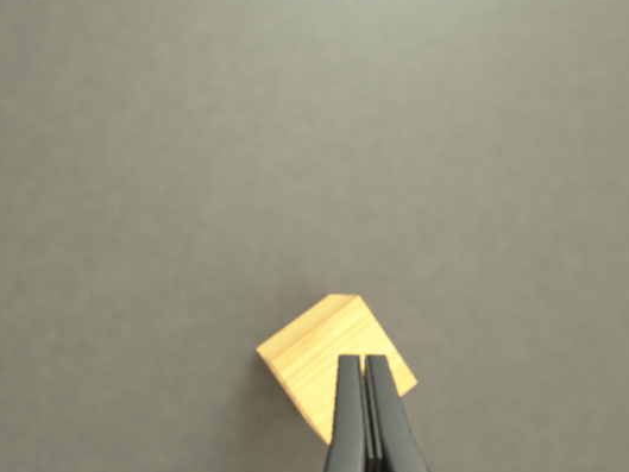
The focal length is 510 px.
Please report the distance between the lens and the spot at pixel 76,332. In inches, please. 5.6
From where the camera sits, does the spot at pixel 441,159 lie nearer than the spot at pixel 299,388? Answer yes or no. no
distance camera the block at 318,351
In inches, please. 5.1
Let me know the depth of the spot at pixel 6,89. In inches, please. 5.7
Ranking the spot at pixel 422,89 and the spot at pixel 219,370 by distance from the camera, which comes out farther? spot at pixel 422,89
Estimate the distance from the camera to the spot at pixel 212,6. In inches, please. 6.3
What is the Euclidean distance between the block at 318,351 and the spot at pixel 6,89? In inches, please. 4.4
